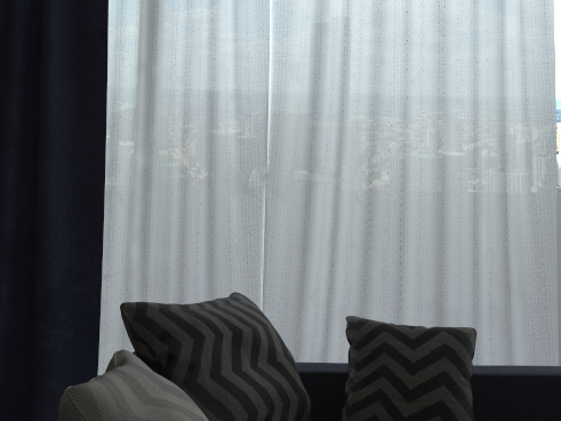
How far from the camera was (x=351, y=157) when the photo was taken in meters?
3.89

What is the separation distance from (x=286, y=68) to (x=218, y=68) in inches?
10.1

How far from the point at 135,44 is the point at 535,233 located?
1.70 metres

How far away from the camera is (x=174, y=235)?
390 cm

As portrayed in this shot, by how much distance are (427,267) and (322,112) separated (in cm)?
71

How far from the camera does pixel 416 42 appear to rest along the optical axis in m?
3.86

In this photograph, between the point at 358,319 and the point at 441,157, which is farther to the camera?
the point at 441,157

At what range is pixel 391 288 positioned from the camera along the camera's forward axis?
151 inches

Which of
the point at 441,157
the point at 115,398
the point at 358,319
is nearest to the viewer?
the point at 115,398

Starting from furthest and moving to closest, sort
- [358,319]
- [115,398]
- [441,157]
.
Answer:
1. [441,157]
2. [358,319]
3. [115,398]

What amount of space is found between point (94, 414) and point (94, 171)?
2.10m

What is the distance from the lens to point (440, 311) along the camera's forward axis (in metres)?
3.79

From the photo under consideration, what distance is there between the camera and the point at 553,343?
3809 mm

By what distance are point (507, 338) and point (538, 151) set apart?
2.33 feet

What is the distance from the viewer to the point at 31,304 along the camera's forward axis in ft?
12.8

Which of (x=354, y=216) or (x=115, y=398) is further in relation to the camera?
(x=354, y=216)

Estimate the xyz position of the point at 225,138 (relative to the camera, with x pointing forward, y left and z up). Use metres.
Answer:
(3.90, 0.21, 0.28)

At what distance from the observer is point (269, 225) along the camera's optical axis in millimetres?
3858

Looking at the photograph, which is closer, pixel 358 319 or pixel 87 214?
pixel 358 319

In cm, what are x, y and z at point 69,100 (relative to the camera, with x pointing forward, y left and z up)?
(385, 79, 42)

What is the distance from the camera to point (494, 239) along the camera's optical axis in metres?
3.83

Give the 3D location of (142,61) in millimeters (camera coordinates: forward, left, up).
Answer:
(3906, 532, 576)

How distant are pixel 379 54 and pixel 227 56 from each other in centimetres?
59
